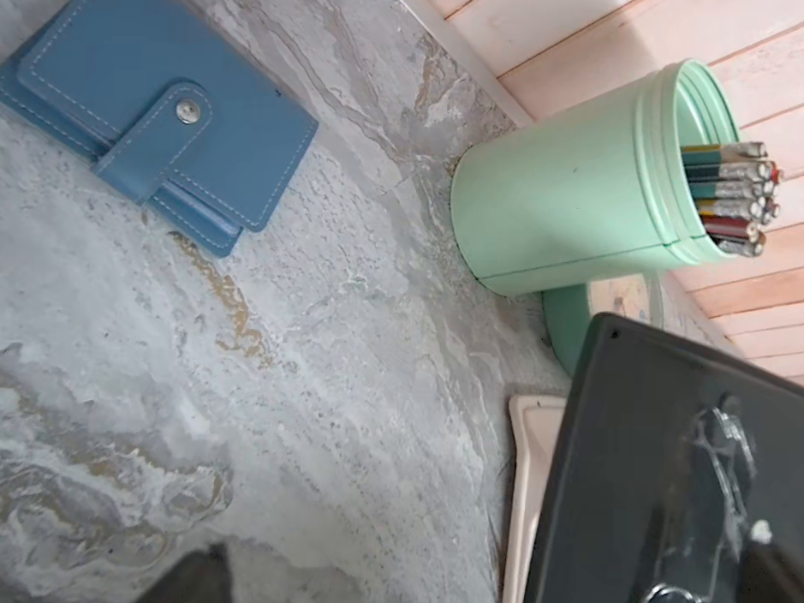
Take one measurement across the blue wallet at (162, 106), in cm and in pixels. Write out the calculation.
Real span ≈ 7.7 cm
Opposite edges: (103, 178), (221, 37)
Apparent span = √((221 - 103)² + (178 - 37)²) = 184 px
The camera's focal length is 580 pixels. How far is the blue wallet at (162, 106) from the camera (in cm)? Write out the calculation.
Depth = focal length · real span / apparent span = 580 · 7.7 / 184 = 24.3 cm
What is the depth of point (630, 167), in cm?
28.9
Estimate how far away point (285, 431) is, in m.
0.269
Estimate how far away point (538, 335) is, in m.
0.419
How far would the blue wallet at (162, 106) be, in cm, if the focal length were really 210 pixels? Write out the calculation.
Depth = focal length · real span / apparent span = 210 · 7.7 / 184 = 8.8 cm
